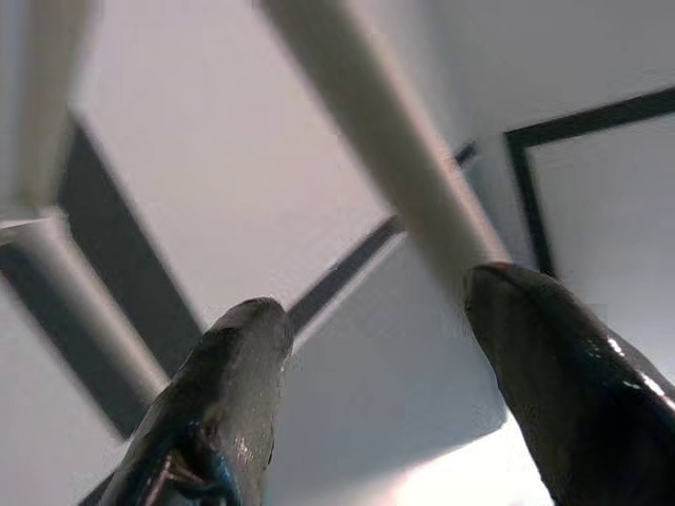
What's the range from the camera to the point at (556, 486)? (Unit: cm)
7.0
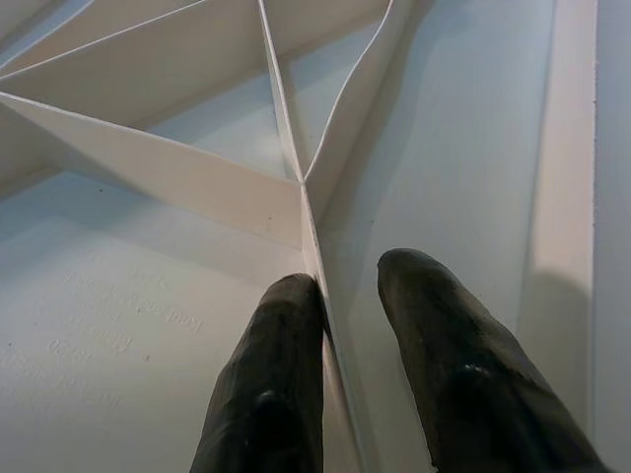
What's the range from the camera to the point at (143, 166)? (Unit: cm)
12.3
